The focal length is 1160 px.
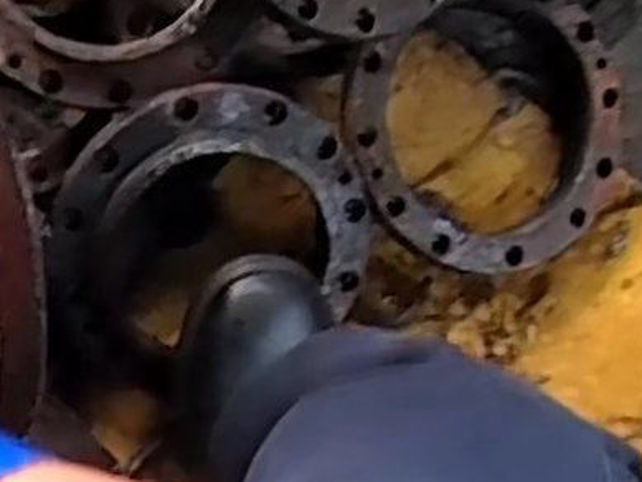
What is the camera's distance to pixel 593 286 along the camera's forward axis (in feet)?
2.79

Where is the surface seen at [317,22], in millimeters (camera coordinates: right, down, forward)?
(-3, -126, 694)

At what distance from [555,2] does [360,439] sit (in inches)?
23.23

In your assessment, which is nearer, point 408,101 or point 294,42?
point 294,42

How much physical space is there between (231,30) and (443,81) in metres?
0.20

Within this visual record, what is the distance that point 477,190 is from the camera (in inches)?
33.03

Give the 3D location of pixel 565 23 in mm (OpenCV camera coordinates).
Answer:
(164, -145, 821)

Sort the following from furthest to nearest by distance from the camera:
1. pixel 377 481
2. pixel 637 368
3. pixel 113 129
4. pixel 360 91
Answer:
pixel 637 368 → pixel 360 91 → pixel 113 129 → pixel 377 481

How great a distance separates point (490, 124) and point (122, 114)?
285 millimetres

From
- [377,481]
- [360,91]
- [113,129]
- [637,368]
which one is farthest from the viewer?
[637,368]

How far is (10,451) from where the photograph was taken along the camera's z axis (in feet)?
0.86

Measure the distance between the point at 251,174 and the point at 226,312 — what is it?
146 mm

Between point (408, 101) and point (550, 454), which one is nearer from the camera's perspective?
point (550, 454)

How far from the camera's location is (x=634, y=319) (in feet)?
2.77

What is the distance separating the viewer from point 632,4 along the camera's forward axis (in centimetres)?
91.0

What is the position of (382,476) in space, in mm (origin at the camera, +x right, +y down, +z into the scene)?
(15, 58, 284)

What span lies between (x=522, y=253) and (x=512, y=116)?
0.11 metres

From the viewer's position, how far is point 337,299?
29.90 inches

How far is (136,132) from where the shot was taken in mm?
683

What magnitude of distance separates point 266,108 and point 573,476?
45.9cm

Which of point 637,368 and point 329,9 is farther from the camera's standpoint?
point 637,368

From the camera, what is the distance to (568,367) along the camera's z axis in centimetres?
82.5

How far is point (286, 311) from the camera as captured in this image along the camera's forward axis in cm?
69.9
